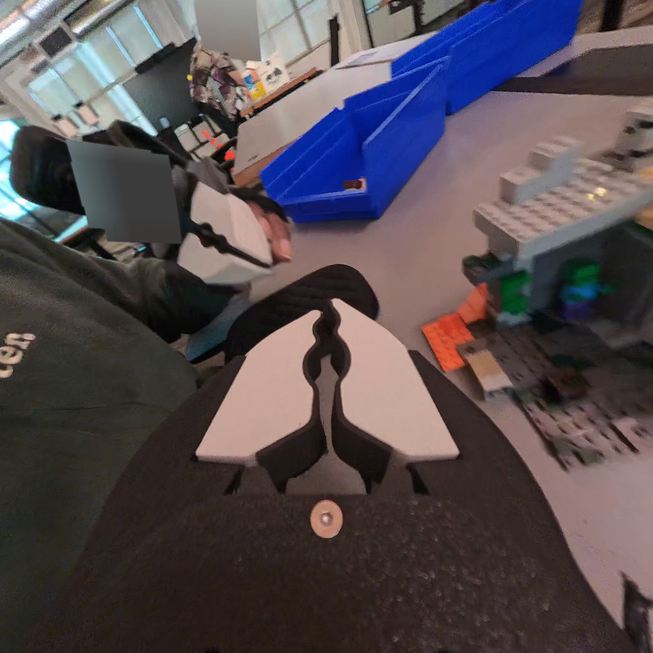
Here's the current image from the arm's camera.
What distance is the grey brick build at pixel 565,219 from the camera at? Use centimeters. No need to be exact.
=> 14 centimeters
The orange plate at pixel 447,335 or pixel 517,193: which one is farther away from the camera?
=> the orange plate at pixel 447,335
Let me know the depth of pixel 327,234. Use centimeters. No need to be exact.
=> 44 centimeters
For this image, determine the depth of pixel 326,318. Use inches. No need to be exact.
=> 5 inches
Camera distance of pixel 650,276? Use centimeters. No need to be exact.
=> 14 centimeters
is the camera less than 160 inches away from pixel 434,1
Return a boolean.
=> false
